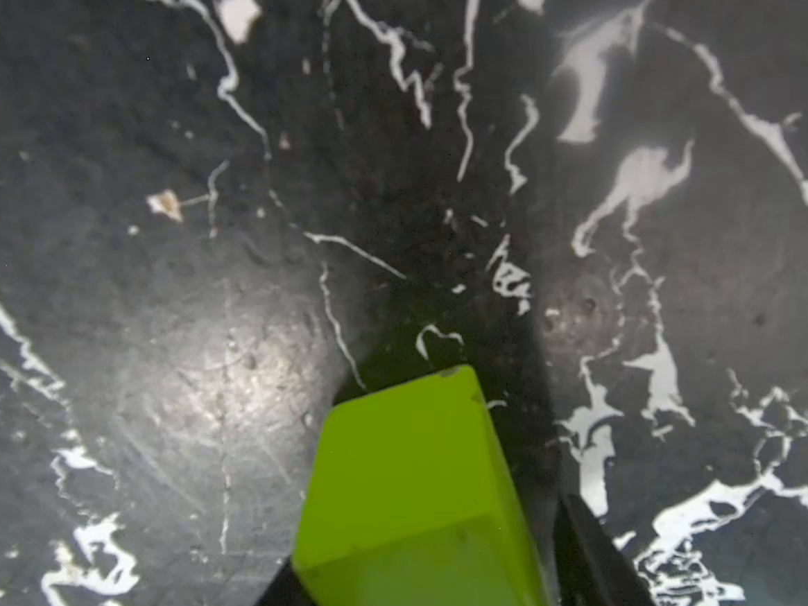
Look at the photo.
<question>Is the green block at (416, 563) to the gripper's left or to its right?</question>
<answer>left</answer>
